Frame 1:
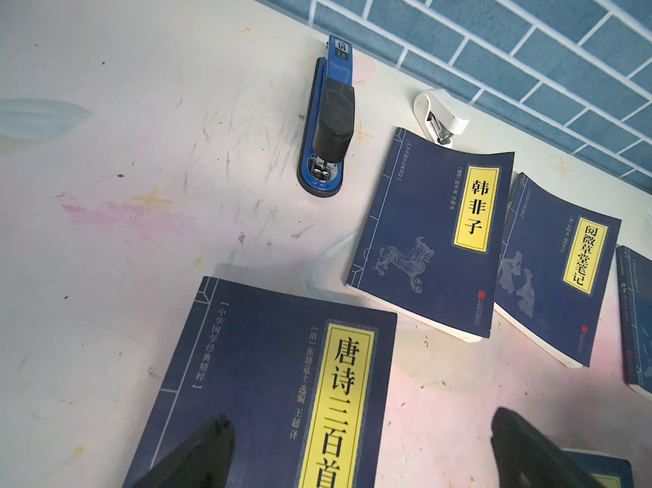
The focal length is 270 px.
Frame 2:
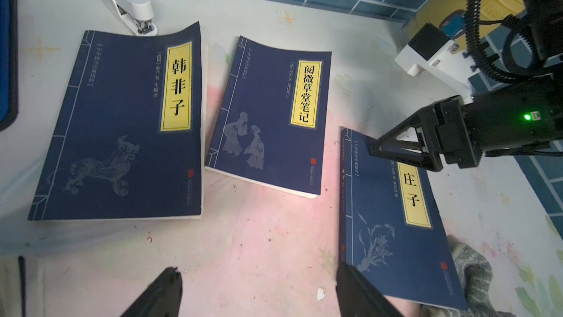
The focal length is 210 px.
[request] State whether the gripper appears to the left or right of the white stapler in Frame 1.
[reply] left
